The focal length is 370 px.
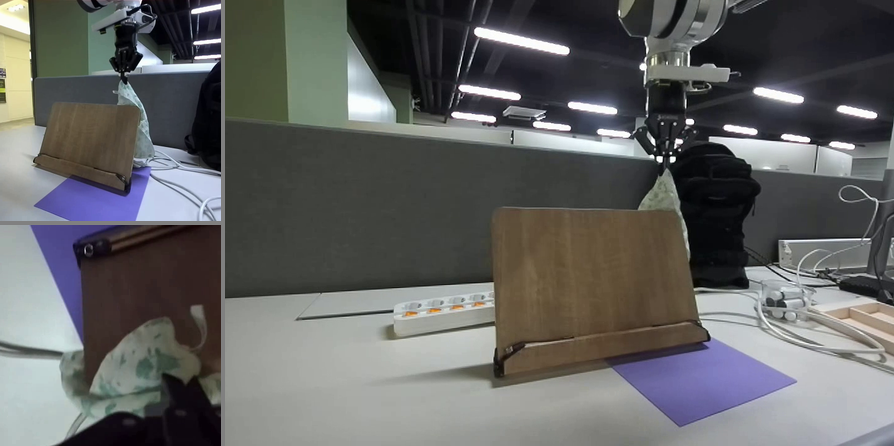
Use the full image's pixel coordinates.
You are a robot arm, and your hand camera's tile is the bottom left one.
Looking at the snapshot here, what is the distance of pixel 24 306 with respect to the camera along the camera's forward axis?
49.4 cm

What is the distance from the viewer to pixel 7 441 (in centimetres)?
53.5

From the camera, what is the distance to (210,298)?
0.950 feet

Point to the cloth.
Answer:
(143, 363)

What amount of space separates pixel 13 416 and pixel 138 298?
11.77 inches

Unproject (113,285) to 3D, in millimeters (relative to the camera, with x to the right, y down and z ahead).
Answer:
(3, -49, 366)

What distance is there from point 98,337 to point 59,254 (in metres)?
0.219

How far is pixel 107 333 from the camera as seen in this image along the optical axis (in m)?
0.292

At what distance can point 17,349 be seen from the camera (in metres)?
0.505

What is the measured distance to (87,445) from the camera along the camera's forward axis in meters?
0.106

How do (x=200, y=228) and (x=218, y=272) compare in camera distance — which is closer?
(x=218, y=272)

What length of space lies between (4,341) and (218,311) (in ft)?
1.065

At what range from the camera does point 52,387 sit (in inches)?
20.24

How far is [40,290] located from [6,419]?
0.193m

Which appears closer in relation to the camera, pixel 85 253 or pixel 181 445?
pixel 181 445

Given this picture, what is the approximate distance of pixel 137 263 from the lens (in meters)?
0.392

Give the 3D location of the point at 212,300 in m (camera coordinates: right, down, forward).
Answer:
(0.079, -0.027, 0.285)

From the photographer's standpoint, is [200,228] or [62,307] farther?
[62,307]
